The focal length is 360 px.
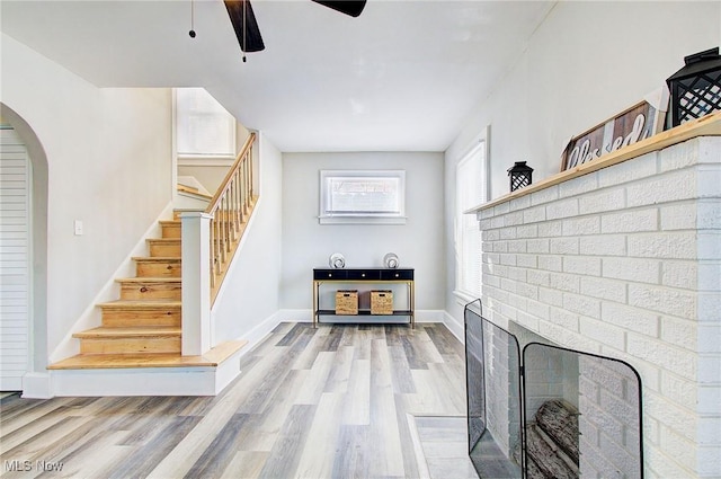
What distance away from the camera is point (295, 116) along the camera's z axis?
12.5ft

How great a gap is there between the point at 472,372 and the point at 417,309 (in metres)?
3.45

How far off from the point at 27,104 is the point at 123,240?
1.47 meters

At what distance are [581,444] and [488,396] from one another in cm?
66

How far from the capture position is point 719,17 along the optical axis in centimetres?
108

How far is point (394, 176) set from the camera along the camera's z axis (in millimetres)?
5301

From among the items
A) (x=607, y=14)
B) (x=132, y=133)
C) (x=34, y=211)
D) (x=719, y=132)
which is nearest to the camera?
(x=719, y=132)

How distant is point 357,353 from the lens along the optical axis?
3.71 m

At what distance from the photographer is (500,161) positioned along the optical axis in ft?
9.76

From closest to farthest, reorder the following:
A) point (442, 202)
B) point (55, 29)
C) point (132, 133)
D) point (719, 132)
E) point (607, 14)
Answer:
point (719, 132), point (607, 14), point (55, 29), point (132, 133), point (442, 202)

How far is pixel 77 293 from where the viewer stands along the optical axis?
301cm

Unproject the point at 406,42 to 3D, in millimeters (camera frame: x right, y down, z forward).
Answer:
(299, -1293, 2354)

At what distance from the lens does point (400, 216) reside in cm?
528

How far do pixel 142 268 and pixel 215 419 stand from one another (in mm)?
2185

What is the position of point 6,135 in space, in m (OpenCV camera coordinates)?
(-2.74, -0.80, 2.77)

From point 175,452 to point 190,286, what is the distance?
47.8 inches

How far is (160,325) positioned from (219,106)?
140 inches

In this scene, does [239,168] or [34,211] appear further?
[239,168]

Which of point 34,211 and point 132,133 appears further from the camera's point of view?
point 132,133

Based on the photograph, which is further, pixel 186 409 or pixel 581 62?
pixel 186 409

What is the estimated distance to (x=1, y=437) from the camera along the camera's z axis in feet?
6.88

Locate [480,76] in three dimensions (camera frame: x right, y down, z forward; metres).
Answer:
(0.95, -1.30, 2.85)

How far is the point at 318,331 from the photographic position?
469 cm
